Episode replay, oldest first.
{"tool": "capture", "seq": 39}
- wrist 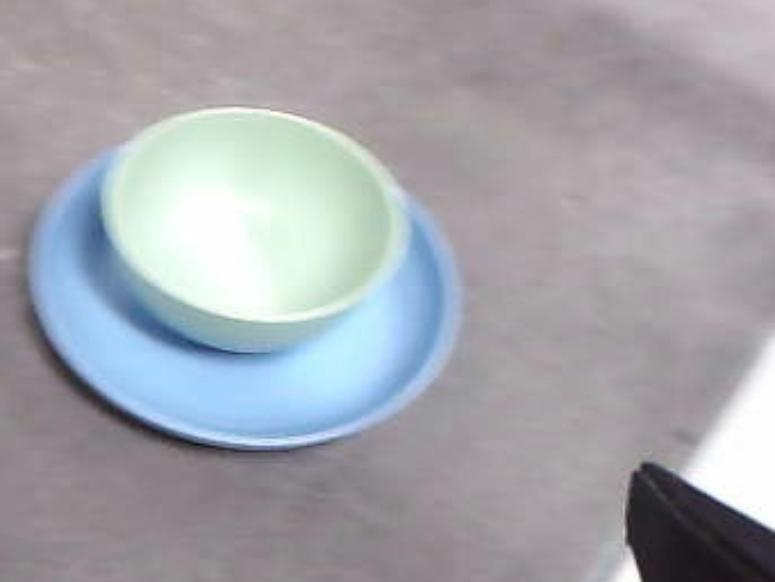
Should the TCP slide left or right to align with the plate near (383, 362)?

The answer is right.

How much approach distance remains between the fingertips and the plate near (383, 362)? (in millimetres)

326 mm ahead.

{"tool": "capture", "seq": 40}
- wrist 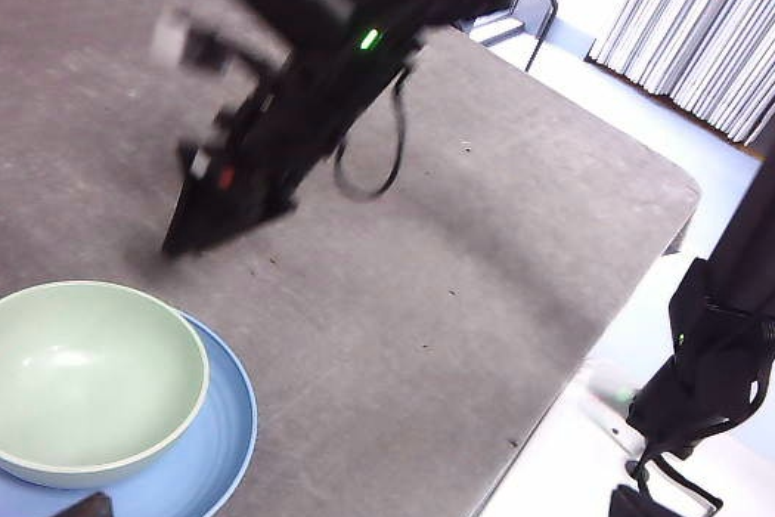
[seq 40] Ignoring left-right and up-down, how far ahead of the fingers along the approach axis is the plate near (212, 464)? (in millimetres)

Around 263 mm to go.

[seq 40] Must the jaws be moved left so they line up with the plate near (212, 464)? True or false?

True.

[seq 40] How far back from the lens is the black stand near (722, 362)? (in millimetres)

Approximately 482 mm.

